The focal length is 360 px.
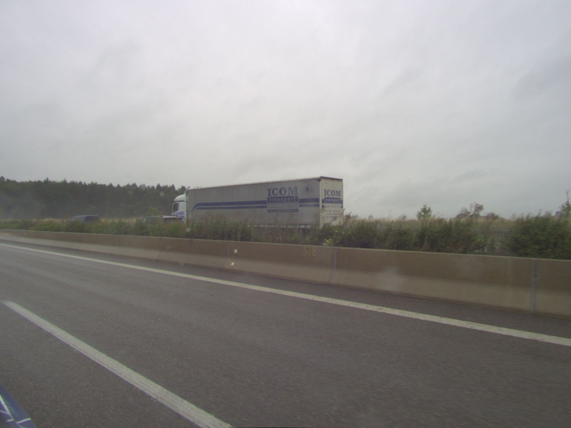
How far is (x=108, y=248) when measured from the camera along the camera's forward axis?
578 inches

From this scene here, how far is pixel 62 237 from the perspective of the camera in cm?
1816

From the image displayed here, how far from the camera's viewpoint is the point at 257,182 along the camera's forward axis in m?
24.8

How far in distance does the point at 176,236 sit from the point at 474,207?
383 inches

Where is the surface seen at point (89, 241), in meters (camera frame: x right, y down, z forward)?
(-8.98, 1.22, 16.09)

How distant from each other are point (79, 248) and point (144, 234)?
414cm

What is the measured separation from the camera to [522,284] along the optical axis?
5.54m

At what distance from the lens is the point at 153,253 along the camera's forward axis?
12.3m

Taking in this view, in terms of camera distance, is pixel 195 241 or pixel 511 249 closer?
pixel 511 249

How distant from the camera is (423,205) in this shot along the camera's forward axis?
33.4m

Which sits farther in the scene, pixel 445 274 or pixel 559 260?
pixel 445 274

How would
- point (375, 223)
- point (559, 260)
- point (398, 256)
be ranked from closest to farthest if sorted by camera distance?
point (559, 260) → point (398, 256) → point (375, 223)

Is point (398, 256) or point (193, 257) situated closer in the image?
point (398, 256)

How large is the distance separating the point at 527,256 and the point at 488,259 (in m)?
0.67

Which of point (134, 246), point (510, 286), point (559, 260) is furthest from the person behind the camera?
point (134, 246)

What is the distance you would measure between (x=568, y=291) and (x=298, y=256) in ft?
15.9

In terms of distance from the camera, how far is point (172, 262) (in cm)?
1141

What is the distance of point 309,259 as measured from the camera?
8.13m

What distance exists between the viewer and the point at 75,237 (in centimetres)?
1712

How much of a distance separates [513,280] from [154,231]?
11.4m

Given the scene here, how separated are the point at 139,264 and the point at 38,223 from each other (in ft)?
56.8

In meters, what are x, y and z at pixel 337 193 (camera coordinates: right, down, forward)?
(3.00, -1.14, 20.65)

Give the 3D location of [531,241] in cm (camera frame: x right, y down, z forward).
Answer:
(406, 45, 599)
